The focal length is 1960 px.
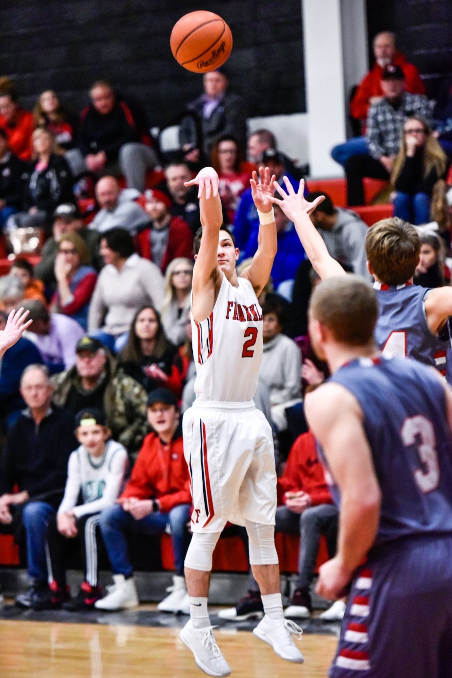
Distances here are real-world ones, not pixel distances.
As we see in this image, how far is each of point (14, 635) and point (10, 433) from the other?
2714mm

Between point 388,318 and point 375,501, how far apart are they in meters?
3.26

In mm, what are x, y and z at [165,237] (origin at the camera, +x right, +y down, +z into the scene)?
(-542, -906, 17484)

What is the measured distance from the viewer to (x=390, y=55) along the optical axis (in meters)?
18.6

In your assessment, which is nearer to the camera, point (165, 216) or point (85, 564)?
point (85, 564)

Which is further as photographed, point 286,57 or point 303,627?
point 286,57

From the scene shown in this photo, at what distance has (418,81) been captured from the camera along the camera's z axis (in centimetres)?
1875

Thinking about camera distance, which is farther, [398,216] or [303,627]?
[398,216]

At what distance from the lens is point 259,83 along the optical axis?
73.0 feet

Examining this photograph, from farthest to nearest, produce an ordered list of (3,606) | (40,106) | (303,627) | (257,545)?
(40,106) > (3,606) > (303,627) > (257,545)

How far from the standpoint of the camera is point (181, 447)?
13.5m

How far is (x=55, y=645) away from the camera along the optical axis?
1175cm

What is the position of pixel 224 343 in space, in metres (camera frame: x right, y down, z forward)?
(-0.01, 0.02, 8.65)

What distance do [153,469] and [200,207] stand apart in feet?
18.6

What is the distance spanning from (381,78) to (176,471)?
6.59m

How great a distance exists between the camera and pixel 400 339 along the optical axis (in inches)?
323

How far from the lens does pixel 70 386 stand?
15148 millimetres

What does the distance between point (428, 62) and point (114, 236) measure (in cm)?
530

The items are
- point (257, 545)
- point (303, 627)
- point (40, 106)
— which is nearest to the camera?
point (257, 545)

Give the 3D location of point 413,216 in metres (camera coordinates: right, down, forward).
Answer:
(1.52, -0.99, 15.91)

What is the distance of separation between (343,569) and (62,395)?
10.1 metres

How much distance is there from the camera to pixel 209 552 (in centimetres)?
877

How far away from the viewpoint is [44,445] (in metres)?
14.5
